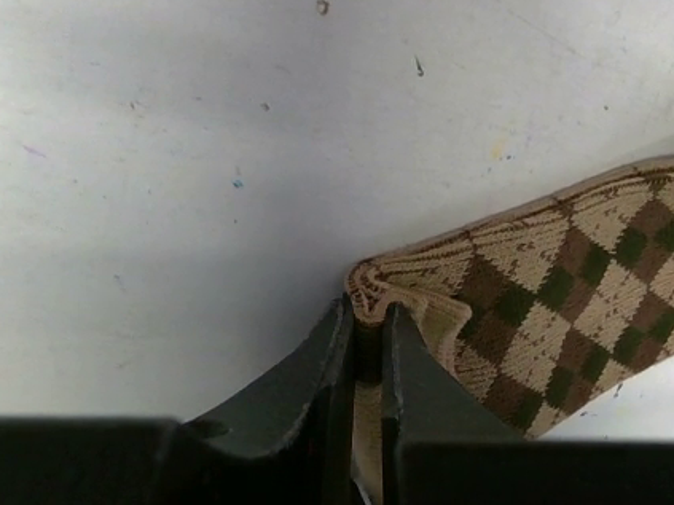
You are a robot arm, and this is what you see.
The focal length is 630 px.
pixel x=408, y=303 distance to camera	15.5 centimeters
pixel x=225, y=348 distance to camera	15.1 centimeters
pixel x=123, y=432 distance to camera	3.6 centimeters
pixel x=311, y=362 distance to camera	10.3 centimeters
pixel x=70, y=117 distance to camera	11.8 centimeters
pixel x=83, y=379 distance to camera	14.2 centimeters
